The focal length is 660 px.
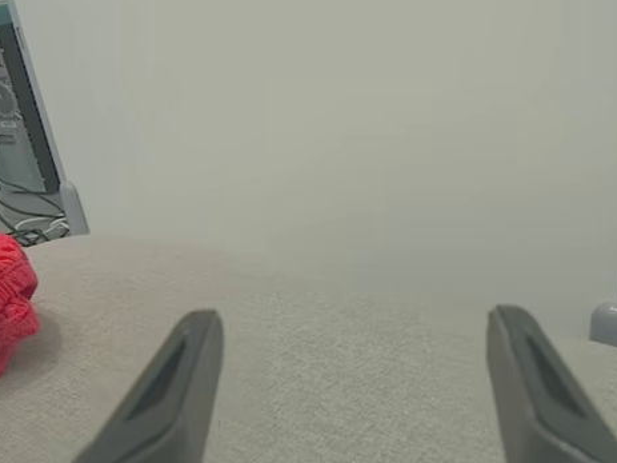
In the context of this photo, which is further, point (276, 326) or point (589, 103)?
point (589, 103)

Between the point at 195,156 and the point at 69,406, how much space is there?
2.057 feet

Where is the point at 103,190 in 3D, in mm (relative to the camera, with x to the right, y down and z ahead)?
(-348, -68, 1147)

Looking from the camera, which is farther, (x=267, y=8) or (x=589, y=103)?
(x=267, y=8)

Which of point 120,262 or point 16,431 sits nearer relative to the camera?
point 16,431

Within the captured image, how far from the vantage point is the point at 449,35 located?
0.641 m

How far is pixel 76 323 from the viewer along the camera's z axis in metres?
0.455

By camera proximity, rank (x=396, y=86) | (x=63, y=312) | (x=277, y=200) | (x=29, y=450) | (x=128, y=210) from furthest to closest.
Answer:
(x=128, y=210) > (x=277, y=200) > (x=396, y=86) > (x=63, y=312) > (x=29, y=450)

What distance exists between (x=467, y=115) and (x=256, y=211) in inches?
14.06

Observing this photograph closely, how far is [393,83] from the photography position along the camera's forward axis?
0.701m

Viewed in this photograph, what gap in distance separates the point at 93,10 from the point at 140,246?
1.644ft

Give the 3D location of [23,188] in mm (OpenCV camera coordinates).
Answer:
(-798, -116, 1904)

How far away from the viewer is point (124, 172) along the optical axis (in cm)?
108.3

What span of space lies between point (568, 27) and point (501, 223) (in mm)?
204

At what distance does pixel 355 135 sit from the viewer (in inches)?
29.84

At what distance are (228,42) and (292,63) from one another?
100mm

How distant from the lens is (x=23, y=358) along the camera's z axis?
41.7 cm

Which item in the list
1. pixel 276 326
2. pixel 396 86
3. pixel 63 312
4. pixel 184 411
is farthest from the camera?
pixel 396 86

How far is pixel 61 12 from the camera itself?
1016 mm

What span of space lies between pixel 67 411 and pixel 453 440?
0.207 metres

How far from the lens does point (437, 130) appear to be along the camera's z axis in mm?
689

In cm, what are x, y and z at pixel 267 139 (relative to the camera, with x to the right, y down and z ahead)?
(-5.2, -11.5, 85.1)

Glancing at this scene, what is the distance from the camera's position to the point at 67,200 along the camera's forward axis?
122.7 cm
